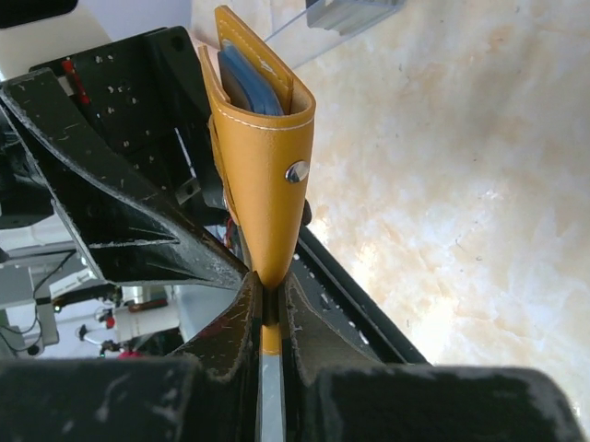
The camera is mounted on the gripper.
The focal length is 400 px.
Depth estimate for point (x=88, y=190), please. Give it in meters. No need to be exact. Number only.
=> 0.18
Could you estimate how far point (x=348, y=319) is from the camera? Give it in meters. No need to be exact. Number only.
=> 0.37
Please compute the straight-line distance between point (x=88, y=190) and point (x=229, y=42). Give it in meters. No need to be exact. Number only.
=> 0.11
I need to know: is point (x=83, y=191) over 0.1 m from the camera?
=> Yes.
Identify the one closer to the camera: point (x=476, y=109) or point (x=356, y=162).
=> point (x=476, y=109)
Camera distance of point (x=53, y=390)? Give it in meters. No need to be exact. Number only.
=> 0.03
i need the depth for point (x=229, y=42)
Give it in meters. No need to be exact. Number only.
=> 0.12
